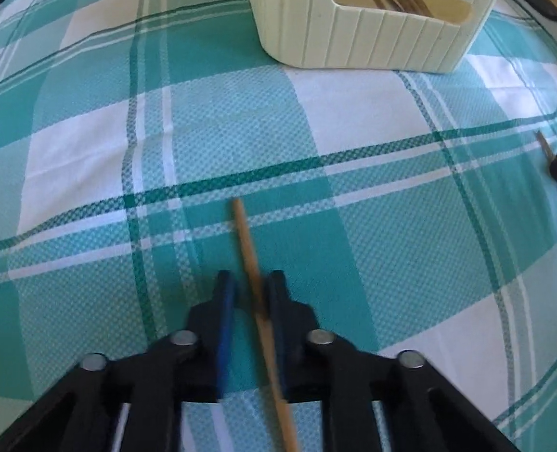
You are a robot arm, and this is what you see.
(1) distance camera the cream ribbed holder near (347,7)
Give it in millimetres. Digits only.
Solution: 124
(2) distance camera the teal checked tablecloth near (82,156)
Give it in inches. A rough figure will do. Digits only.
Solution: 6
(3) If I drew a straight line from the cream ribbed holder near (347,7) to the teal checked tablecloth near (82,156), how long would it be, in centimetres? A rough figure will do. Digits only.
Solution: 17
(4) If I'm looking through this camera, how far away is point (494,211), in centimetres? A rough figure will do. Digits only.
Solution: 15
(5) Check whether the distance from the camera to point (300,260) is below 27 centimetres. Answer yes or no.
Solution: yes
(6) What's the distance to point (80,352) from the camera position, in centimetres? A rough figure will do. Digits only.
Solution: 11
